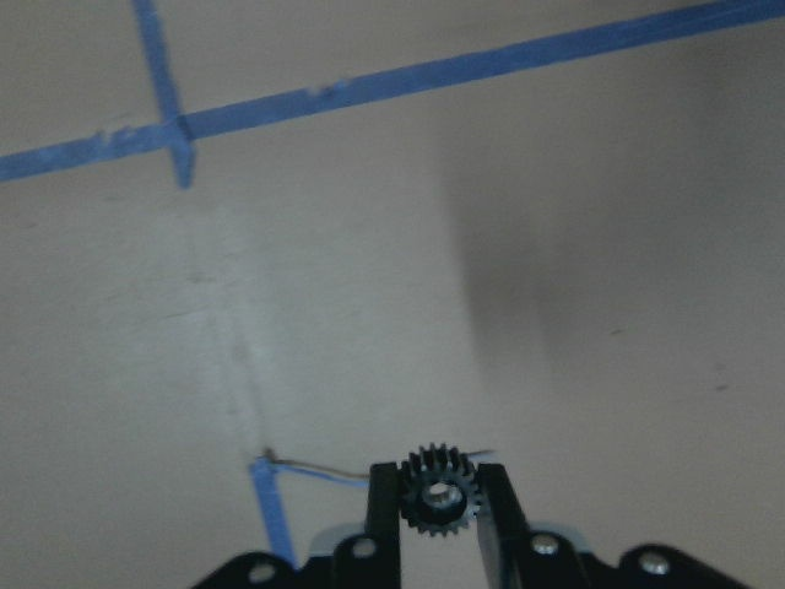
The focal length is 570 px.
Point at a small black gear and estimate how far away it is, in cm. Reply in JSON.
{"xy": [439, 493], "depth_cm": 14.7}
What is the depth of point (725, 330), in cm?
22.3
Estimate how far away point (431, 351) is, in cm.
23.1
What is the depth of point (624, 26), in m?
0.21
